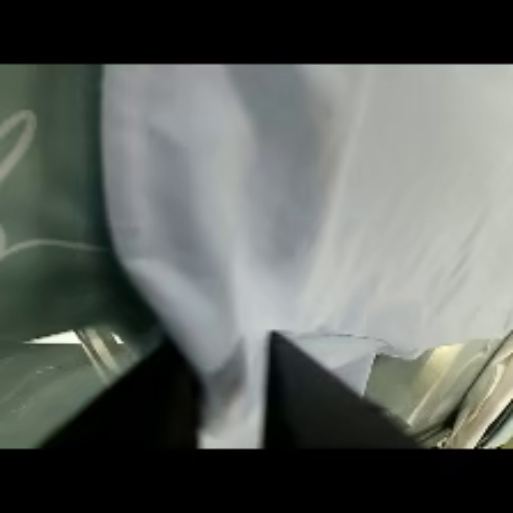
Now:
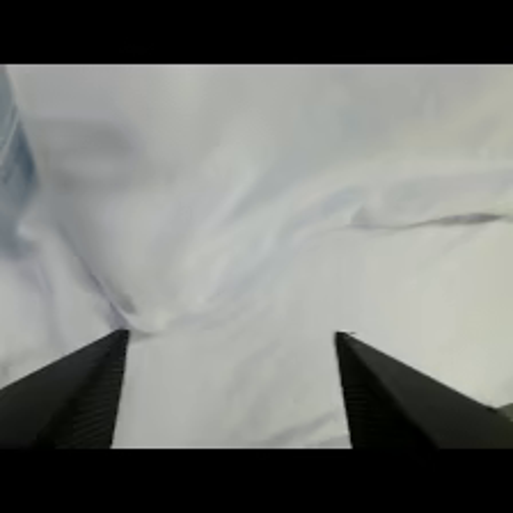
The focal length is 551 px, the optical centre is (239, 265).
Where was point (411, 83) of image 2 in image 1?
out of view
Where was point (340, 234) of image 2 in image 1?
out of view
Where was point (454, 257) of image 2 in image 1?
out of view
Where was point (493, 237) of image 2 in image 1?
out of view
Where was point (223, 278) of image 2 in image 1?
out of view
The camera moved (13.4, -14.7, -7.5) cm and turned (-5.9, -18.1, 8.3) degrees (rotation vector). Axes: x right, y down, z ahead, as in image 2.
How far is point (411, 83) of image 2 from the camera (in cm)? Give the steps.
Same point in image 1: out of view, so can't triangulate
Depth: about 25.6 cm
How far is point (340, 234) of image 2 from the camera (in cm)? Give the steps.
Same point in image 1: out of view, so can't triangulate
Depth: about 27.8 cm
